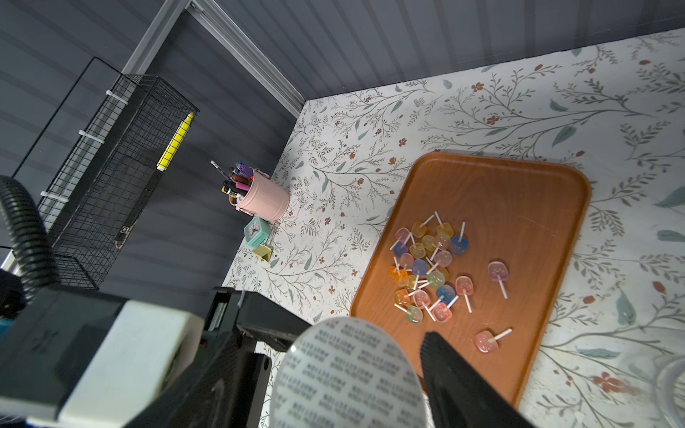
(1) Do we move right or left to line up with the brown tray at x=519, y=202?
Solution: Right.
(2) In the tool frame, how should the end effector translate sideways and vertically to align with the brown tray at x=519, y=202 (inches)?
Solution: 9.4 inches to the right and 1.6 inches down.
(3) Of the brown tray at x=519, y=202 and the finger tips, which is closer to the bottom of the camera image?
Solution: The finger tips.
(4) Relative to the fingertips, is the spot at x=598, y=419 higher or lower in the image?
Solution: Lower.
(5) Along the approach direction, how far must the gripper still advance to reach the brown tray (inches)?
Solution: Approximately 8.6 inches.
